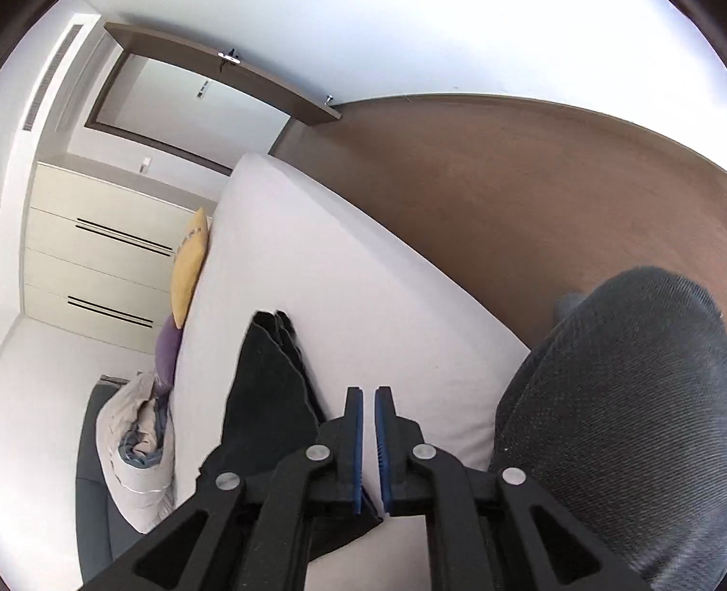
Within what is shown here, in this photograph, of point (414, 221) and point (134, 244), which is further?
point (134, 244)

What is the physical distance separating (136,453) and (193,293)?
2.253 feet

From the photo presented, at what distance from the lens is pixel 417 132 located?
1171 millimetres

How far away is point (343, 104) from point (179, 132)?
5.793 feet

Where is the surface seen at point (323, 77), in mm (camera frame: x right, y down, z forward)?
(-233, -1281, 1383)

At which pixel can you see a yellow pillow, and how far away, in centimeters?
(190, 264), 101.8 centimeters

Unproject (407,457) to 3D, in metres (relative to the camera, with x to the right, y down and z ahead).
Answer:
(0.012, 0.045, 0.074)

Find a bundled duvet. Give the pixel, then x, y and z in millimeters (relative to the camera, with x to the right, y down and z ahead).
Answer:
(138,446), at (-864, 549, 775)

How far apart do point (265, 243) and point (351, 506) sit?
418 mm

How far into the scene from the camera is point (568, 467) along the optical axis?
7.7 centimetres

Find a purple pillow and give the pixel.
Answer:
[167, 351]

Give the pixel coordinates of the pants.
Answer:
(267, 399)

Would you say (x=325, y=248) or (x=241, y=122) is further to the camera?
(x=241, y=122)

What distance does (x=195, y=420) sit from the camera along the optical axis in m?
0.609

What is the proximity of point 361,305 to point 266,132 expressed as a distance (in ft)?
10.673

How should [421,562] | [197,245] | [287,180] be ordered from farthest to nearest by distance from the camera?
[197,245] → [287,180] → [421,562]

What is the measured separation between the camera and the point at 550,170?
0.665 metres

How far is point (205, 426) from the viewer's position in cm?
52.0

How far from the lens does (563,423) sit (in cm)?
9.2

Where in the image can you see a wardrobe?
(90,255)

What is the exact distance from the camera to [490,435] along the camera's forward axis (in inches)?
5.17

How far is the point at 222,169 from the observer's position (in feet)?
7.343

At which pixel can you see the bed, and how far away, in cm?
[363,293], 22.2 cm
